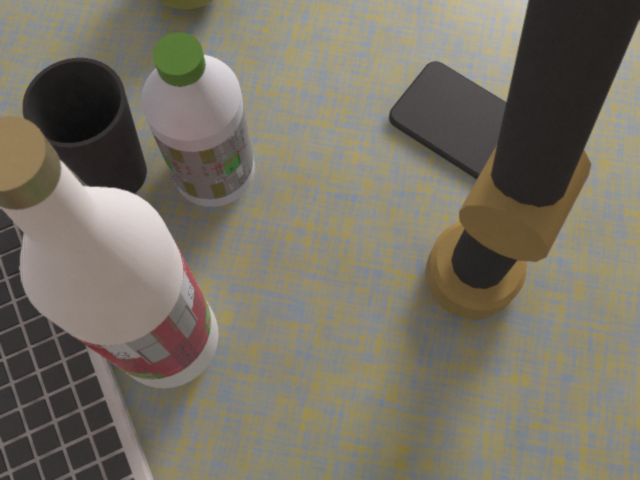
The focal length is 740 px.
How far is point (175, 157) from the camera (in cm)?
50.7
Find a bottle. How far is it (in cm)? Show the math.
Position in the image: (198, 122)
Opposite edges: (155, 138), (242, 99)
Span in the image = sqrt((242 - 155)^2 + (138 - 99)^2) = 95 px
Physical span: about 6.3 cm
Depth = focal length * physical span / span in the image = 740 * 6.3 / 95 = 49.1 cm
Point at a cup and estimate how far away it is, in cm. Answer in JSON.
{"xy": [82, 114], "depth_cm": 54.7}
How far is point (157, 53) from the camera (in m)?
0.44
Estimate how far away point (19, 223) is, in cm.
29.1
